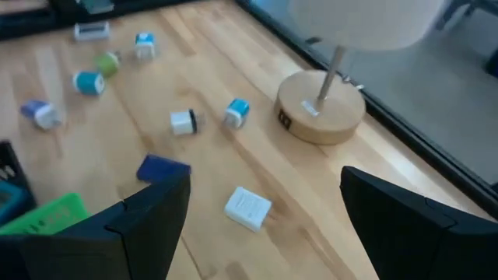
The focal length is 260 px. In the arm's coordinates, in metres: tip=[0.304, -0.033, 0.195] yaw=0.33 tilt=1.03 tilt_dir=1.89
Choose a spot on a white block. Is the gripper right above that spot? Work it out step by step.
White block: at (248, 209)
Where the gripper would land: (252, 275)
Error right in the image ~ -0.005 m
Error up in the image ~ 0.065 m
Image right, in the arm's axes = (cos(yaw), sin(yaw)) = (cos(0.33), sin(0.33)) = (0.946, 0.324)
Image up, in the arm's axes = (-sin(yaw), cos(yaw)) = (-0.324, 0.946)
Move = error right * image right + error up * image up = -0.005 * (0.946, 0.324) + 0.065 * (-0.324, 0.946) = (-0.026, 0.060) m
Goal = tip + move = (0.304, -0.033) + (-0.026, 0.060) = (0.278, 0.027) m
Distance to move = sqrt((-0.026)**2 + 0.060**2) = 0.065 m
Lined up (within 0.02 m)? 0.065 >= 0.02, so no
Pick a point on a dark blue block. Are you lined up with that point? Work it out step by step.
Dark blue block: at (163, 168)
Where the gripper would land: (252, 275)
Error right in the image ~ -0.116 m
Error up in the image ~ 0.119 m
Image right, in the arm's axes = (cos(yaw), sin(yaw)) = (cos(0.33), sin(0.33)) = (0.946, 0.324)
Image up, in the arm's axes = (-sin(yaw), cos(yaw)) = (-0.324, 0.946)
Move = error right * image right + error up * image up = -0.116 * (0.946, 0.324) + 0.119 * (-0.324, 0.946) = (-0.148, 0.075) m
Goal = tip + move = (0.304, -0.033) + (-0.148, 0.075) = (0.156, 0.042) m
Distance to move = sqrt((-0.148)**2 + 0.075**2) = 0.166 m
Lined up (within 0.02 m)? 0.166 >= 0.02, so no
